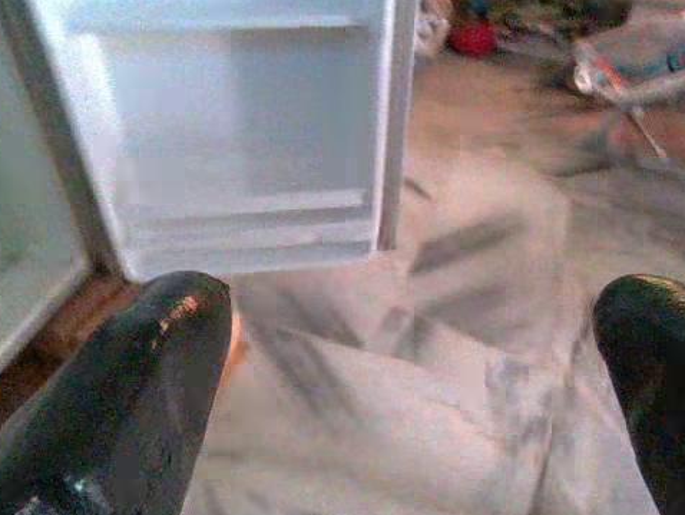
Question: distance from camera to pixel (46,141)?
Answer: About 27.8 in

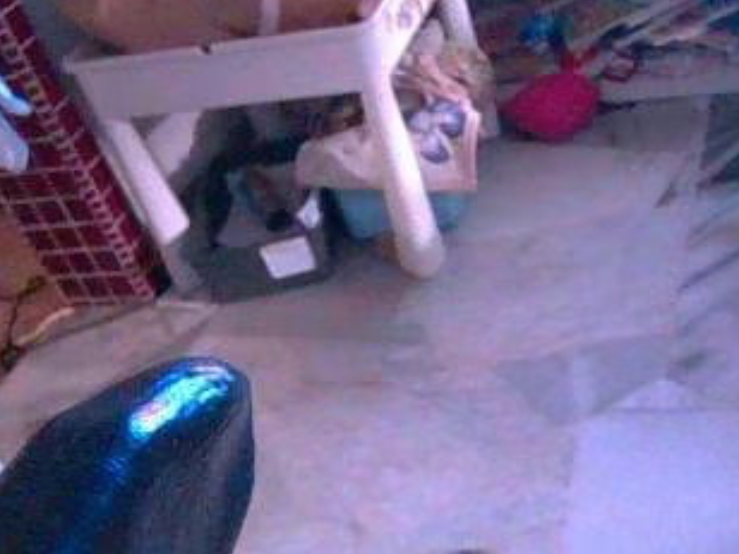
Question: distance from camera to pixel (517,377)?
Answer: About 48.3 in

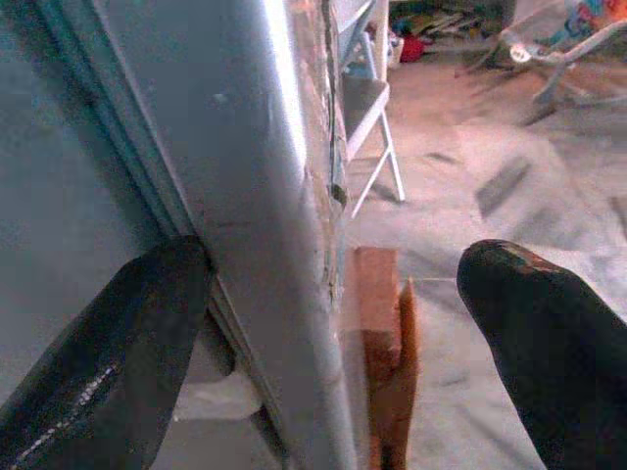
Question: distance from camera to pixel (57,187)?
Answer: About 3.1 in

